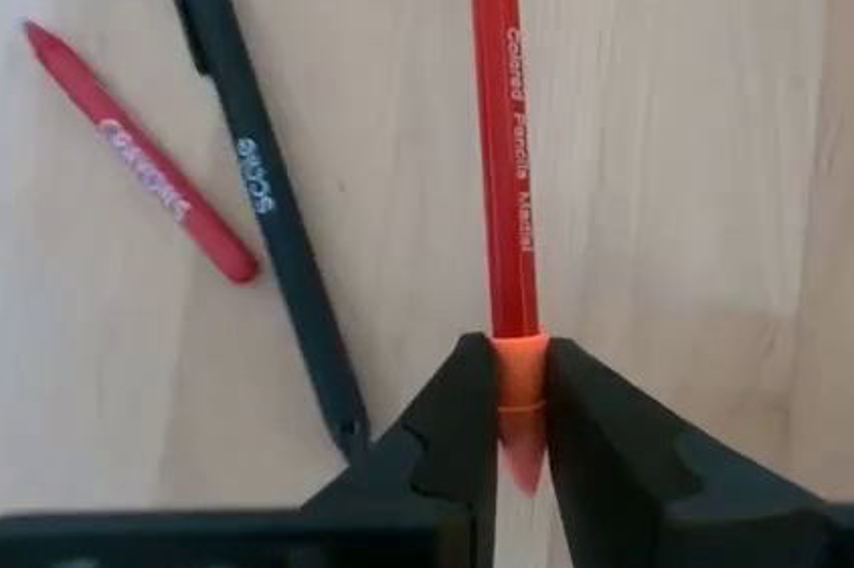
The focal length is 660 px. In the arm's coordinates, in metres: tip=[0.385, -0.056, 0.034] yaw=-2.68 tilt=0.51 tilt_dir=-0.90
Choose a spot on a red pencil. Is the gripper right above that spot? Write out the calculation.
Red pencil: at (502, 124)
Where the gripper would land: (528, 371)
Gap right in the image: about -0.003 m
Gap up in the image: about 0.038 m
Image right, in the arm's axes = (cos(yaw), sin(yaw)) = (cos(-2.68), sin(-2.68)) = (-0.895, -0.445)
Image up, in the arm's axes = (-sin(yaw), cos(yaw)) = (0.445, -0.895)
Move = gap right * image right + gap up * image up = -0.003 * (-0.895, -0.445) + 0.038 * (0.445, -0.895) = (0.020, -0.033) m
Target = tip + move = (0.385, -0.056) + (0.020, -0.033) = (0.405, -0.089) m
Length of the move = sqrt(0.020^2 + (-0.033)^2) = 0.039 m
Lined up (within 0.02 m)? 0.039 >= 0.02, so no
